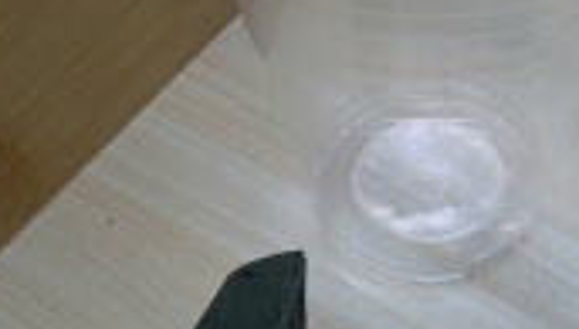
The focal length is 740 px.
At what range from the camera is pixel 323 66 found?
0.097 meters

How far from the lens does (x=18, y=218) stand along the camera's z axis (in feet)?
0.537

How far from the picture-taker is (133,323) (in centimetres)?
14.8

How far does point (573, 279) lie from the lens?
0.139 meters

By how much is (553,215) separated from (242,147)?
0.071 m

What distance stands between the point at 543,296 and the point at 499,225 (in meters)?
0.021

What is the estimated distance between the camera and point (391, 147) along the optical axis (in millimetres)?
107

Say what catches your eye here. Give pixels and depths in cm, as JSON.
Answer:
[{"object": "cup", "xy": [431, 55], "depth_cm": 8.8}]

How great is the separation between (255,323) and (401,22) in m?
0.037

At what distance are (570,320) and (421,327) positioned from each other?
0.095 feet

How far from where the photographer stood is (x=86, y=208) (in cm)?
16.7

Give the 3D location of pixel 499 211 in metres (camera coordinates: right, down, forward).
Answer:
(0.037, 0.008, 0.125)

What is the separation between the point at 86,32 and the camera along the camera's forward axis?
15.9cm

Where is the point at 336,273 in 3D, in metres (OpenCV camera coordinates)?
(0.010, 0.022, 0.149)

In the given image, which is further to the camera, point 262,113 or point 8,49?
point 262,113

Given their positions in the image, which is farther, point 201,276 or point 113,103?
point 113,103

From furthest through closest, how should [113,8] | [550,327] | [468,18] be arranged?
[113,8] > [550,327] > [468,18]

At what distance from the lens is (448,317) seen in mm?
139
